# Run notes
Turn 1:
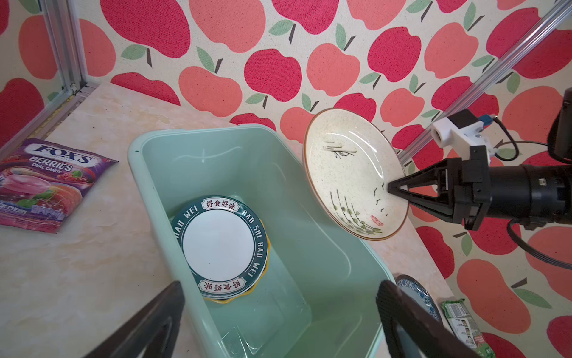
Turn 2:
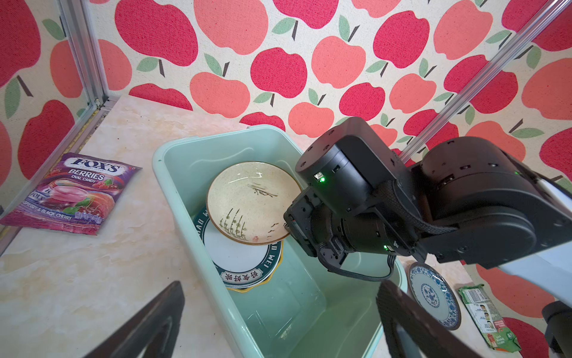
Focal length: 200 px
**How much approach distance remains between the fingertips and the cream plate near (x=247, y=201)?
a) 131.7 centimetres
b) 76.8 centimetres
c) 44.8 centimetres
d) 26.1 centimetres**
d) 26.1 centimetres

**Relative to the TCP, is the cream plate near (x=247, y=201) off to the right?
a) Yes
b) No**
b) No

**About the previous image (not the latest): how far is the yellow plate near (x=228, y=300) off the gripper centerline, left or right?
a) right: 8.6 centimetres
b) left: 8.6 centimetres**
b) left: 8.6 centimetres

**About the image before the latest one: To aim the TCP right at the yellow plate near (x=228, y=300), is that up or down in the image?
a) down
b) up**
a) down

